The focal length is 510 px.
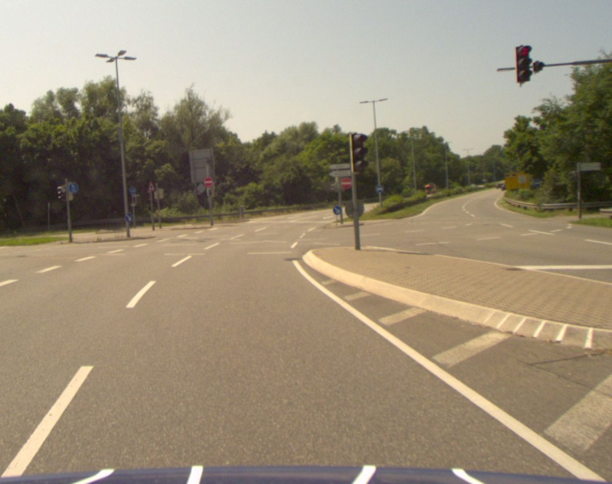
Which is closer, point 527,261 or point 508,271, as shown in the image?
point 508,271

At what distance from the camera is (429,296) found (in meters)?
8.44

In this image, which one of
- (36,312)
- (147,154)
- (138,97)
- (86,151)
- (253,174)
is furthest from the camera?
(253,174)

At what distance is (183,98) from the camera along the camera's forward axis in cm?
7128

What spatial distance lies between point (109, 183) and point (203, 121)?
2745 centimetres

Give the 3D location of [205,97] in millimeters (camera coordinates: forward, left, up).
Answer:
(72231, 15199, 21269)

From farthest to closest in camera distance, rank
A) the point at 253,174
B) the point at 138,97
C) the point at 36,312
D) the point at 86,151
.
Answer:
the point at 253,174 → the point at 138,97 → the point at 86,151 → the point at 36,312

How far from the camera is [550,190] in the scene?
142 feet

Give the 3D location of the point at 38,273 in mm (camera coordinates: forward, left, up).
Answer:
(12773, 7357, -892)

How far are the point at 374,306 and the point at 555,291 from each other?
2.76m

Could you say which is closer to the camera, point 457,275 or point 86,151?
point 457,275

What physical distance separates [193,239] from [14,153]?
29.5m

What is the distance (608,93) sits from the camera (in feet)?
119

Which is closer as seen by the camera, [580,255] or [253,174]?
[580,255]

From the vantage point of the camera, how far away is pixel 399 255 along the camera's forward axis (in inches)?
569

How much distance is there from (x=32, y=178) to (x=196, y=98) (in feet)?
105

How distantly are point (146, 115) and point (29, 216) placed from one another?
2097 cm

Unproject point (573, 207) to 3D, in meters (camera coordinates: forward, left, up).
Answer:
(39.09, -17.26, 2.50)

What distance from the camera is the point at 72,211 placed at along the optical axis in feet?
158

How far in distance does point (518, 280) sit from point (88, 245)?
2013 cm

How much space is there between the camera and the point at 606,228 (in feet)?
82.9

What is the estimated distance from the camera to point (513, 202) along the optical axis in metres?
57.7

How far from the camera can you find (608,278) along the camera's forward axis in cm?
1112
